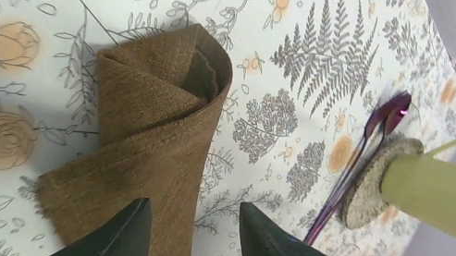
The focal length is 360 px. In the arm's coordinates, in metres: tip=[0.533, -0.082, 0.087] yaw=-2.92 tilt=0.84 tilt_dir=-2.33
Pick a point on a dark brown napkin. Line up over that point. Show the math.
Dark brown napkin: at (164, 83)
Spot straight below the gripper: (131, 171)
Gap right in the picture: about 0.019 m
Gap up in the picture: about 0.041 m
Picture right, in the arm's axes = (cos(yaw), sin(yaw)) = (cos(-2.92), sin(-2.92)) = (-0.976, -0.220)
Picture up, in the arm's axes = (-sin(yaw), cos(yaw)) = (0.220, -0.976)
Move = gap right * picture right + gap up * picture up = 0.019 * (-0.976, -0.220) + 0.041 * (0.220, -0.976) = (-0.010, -0.044) m
Target = tip + move = (0.533, -0.082) + (-0.010, -0.044) = (0.523, -0.126) m
Length of the move = sqrt((-0.010)^2 + (-0.044)^2) = 0.045 m
Lined up before the move (within 0.02 m)? 0.045 >= 0.02, so no
